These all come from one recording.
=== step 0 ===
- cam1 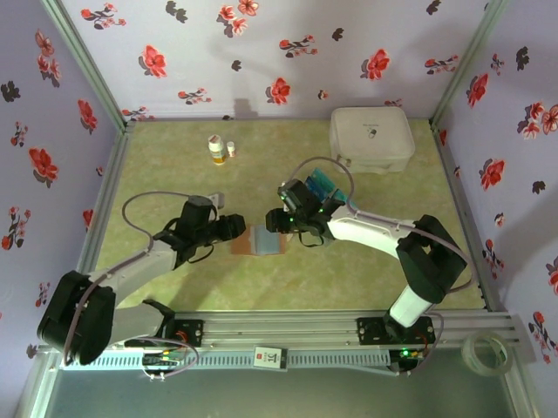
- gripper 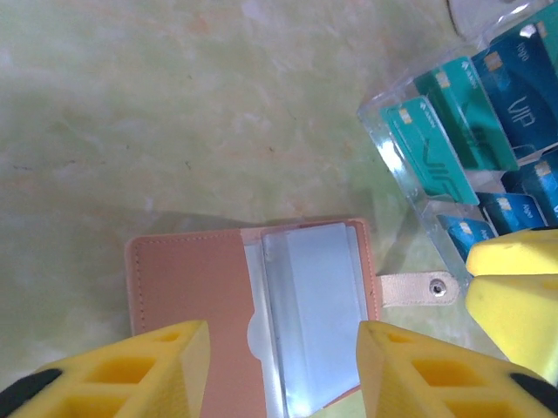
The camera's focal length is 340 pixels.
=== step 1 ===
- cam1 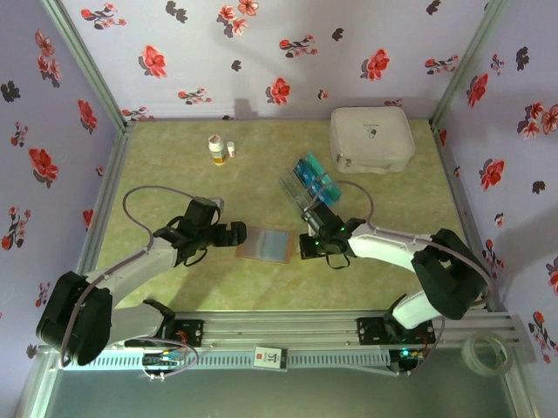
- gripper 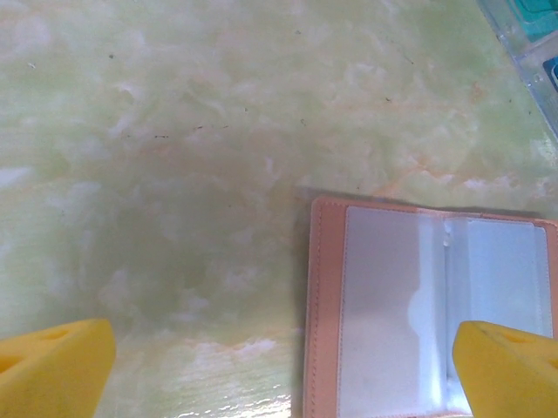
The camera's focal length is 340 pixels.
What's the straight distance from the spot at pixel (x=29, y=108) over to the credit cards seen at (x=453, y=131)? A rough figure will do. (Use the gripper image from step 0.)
26 cm.

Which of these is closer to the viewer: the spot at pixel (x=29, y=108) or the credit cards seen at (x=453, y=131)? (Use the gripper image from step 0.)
The spot at pixel (x=29, y=108).

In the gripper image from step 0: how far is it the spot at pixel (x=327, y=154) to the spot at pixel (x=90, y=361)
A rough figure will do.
19 cm.

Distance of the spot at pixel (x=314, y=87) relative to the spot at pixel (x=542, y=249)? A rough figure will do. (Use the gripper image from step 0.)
16 cm.

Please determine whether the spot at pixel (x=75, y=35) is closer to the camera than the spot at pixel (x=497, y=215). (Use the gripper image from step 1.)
Yes.

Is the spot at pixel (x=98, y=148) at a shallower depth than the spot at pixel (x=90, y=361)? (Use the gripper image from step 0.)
No.

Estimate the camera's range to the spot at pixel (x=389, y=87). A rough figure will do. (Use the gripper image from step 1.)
19 cm.

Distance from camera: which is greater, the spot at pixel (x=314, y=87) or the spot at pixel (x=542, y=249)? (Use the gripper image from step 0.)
The spot at pixel (x=314, y=87).

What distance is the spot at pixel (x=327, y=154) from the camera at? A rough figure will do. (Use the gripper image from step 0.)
23 cm.

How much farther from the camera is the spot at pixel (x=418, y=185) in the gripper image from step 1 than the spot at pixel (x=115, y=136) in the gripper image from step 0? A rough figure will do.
3 cm.

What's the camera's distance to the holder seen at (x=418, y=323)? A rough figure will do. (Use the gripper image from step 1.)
17 cm.

